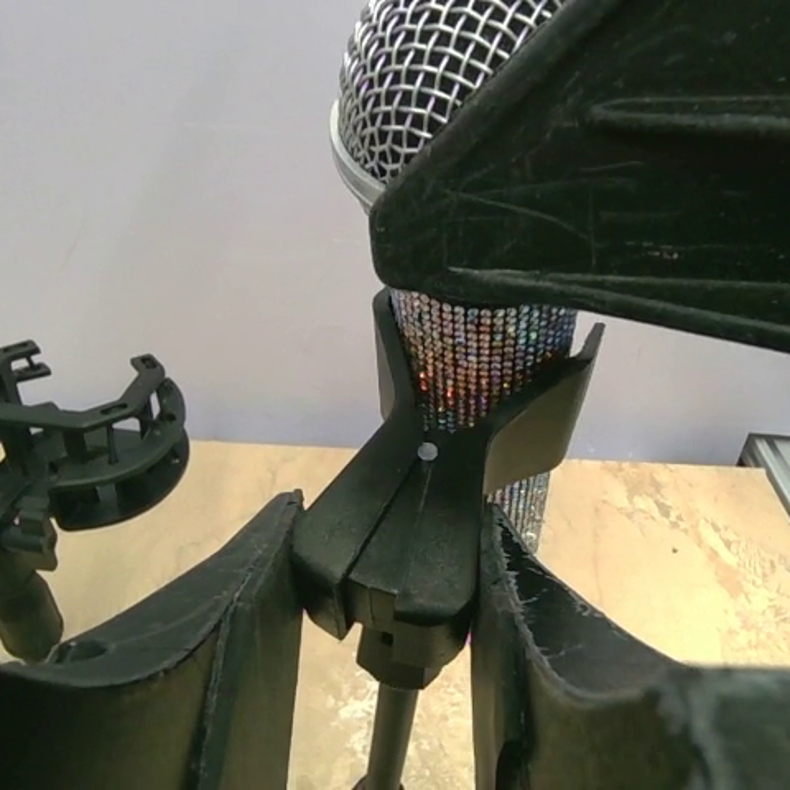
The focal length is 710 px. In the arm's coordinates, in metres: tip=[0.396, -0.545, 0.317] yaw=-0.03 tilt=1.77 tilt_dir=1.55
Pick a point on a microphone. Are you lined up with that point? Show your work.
Microphone: at (430, 48)
Going straight down, the gripper lands at: (391, 517)
Gap right in the picture ≈ 0.002 m
Gap up in the picture ≈ 0.001 m
Picture right, in the arm's axes = (cos(yaw), sin(yaw)) = (cos(-0.03), sin(-0.03)) = (1.000, -0.030)
Picture up, in the arm's axes = (-sin(yaw), cos(yaw)) = (0.030, 1.000)
Move = gap right · picture right + gap up · picture up = 0.002 · (1.000, -0.030) + 0.001 · (0.030, 1.000) = (0.002, 0.001) m
New position = tip + move = (0.396, -0.545) + (0.002, 0.001) = (0.398, -0.544) m
Distance to move = √(0.002² + 0.001²) = 0.002 m
Lined up (within 0.02 m)? 0.002 < 0.02, so yes
